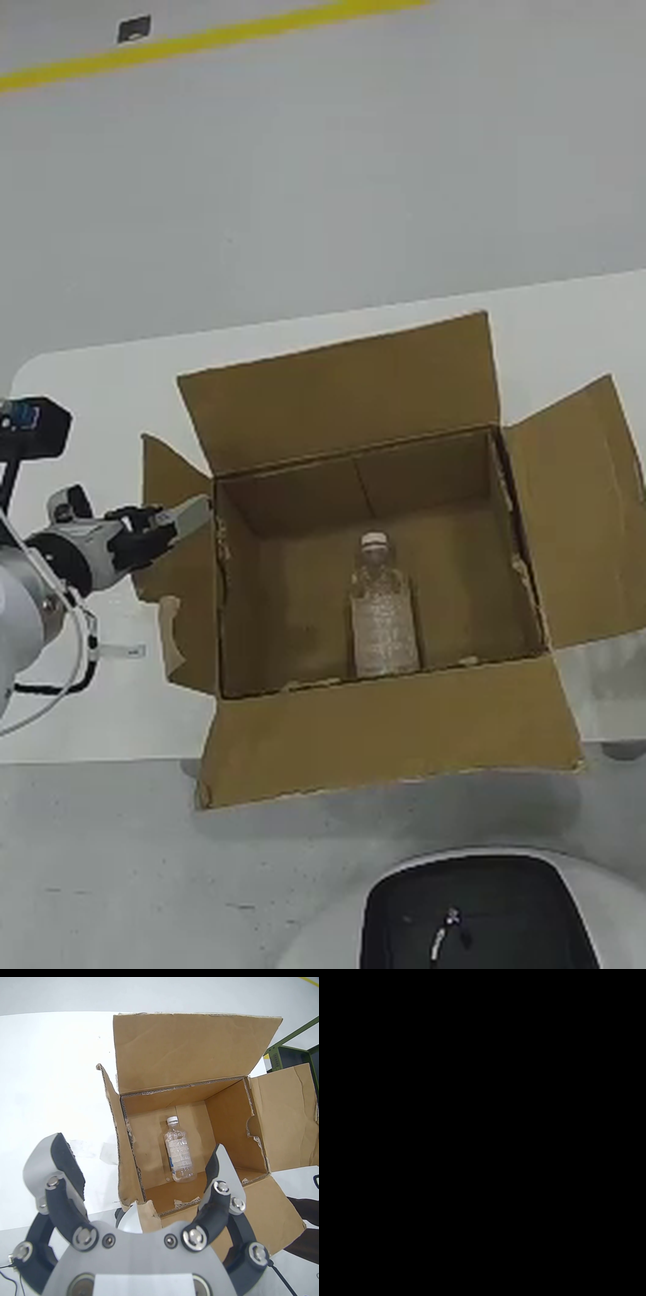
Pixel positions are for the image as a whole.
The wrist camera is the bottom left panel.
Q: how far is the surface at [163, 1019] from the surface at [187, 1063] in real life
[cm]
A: ~9.2 centimeters.
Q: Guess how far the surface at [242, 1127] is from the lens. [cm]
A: ~39.8 centimeters.
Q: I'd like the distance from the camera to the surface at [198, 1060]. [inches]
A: ~10.4 inches.
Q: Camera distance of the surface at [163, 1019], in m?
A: ~0.185 meters.
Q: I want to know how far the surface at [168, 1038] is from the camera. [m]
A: ~0.208 meters.
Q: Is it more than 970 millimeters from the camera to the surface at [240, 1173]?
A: No.
